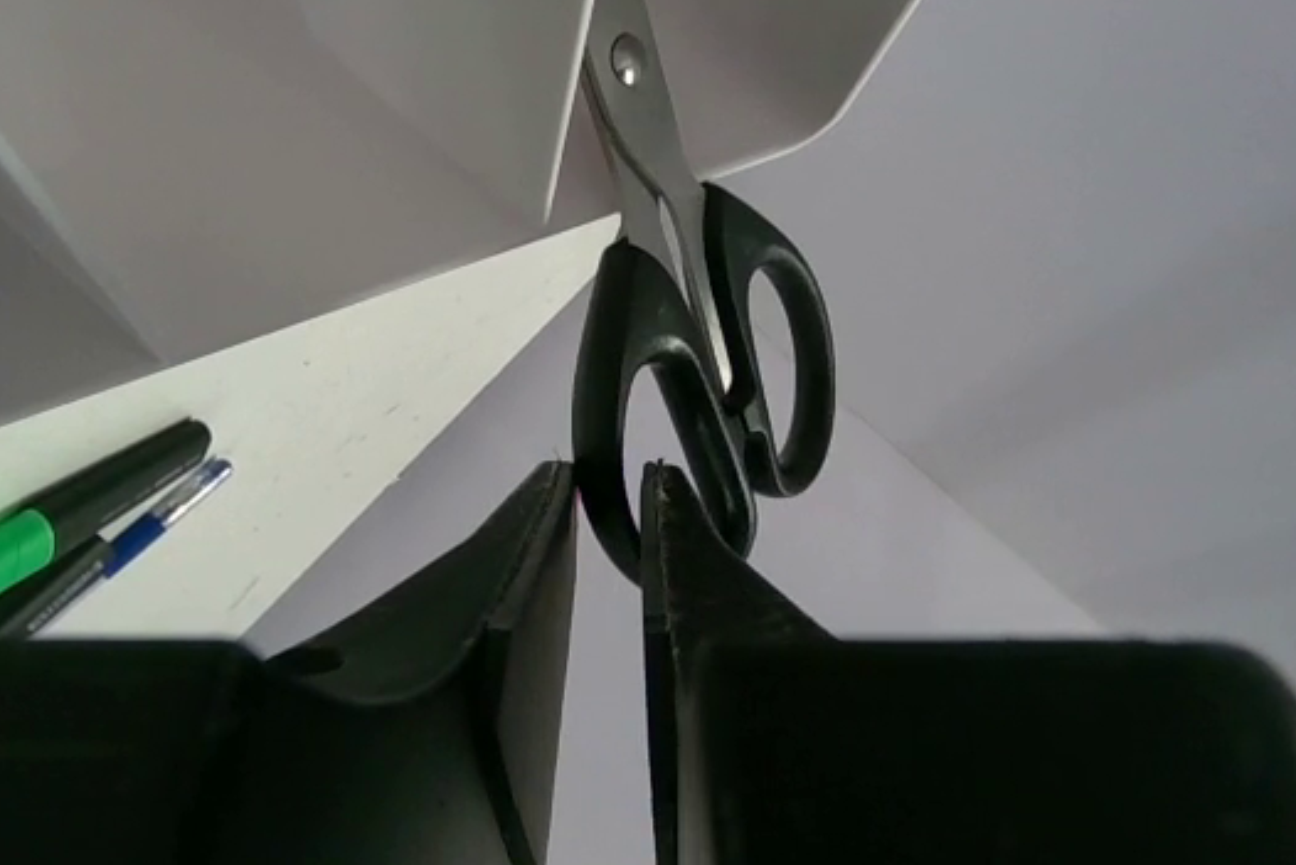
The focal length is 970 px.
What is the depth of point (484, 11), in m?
0.112
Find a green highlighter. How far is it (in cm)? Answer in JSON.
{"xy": [65, 513], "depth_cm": 32.0}
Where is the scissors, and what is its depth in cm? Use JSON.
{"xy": [668, 304], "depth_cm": 15.7}
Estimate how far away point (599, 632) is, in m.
0.802
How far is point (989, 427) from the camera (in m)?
0.769
